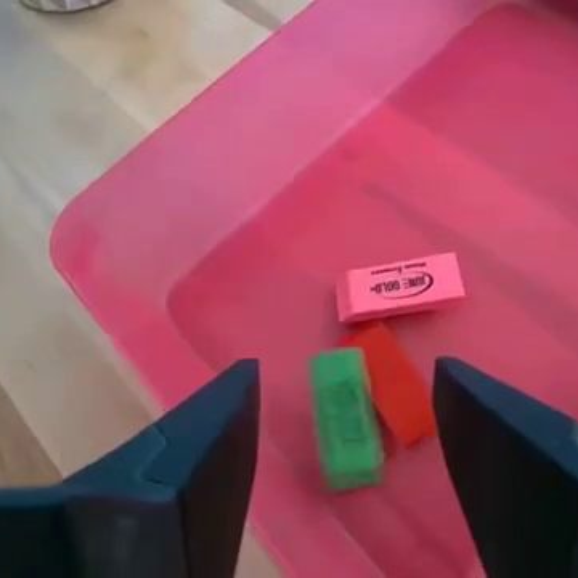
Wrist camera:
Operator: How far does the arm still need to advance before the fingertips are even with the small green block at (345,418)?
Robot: About 6.8 centimetres.
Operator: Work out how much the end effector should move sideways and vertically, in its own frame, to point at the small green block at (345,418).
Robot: Right: 0.5 centimetres and down: 5.6 centimetres.
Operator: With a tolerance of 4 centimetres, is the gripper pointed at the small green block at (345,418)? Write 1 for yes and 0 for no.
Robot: 0
